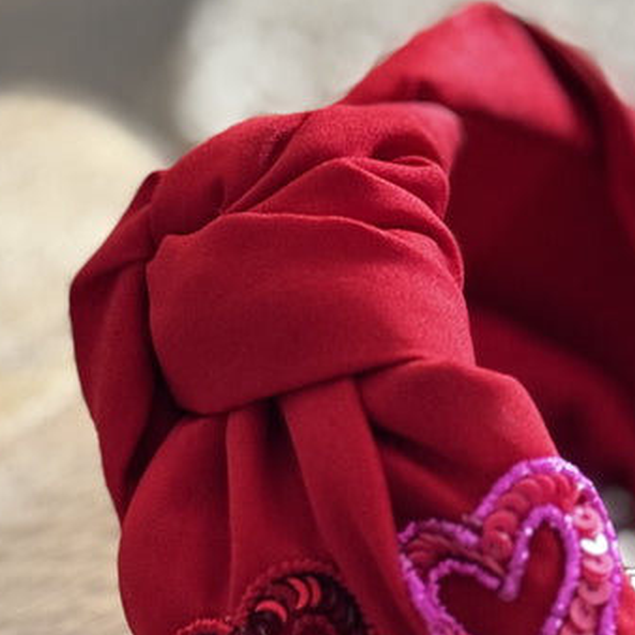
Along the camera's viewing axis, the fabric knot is 32.2 centimeters out.
